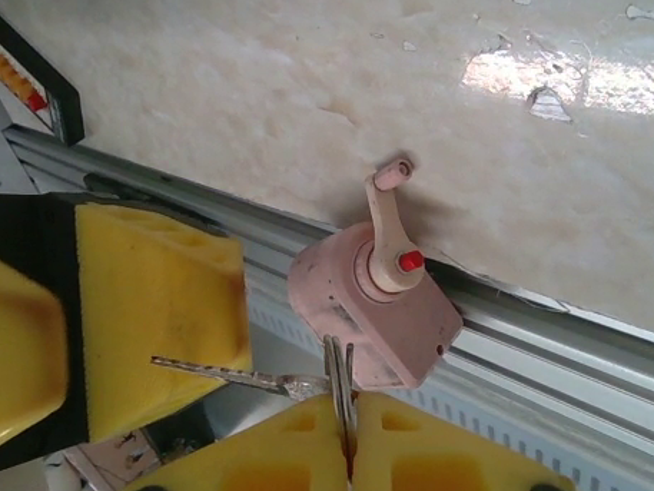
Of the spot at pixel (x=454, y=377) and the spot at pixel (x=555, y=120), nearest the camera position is the spot at pixel (x=555, y=120).
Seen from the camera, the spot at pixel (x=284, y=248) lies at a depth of four hundred sixteen millimetres.
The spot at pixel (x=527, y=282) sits two hundred seventy-two millimetres from the camera.
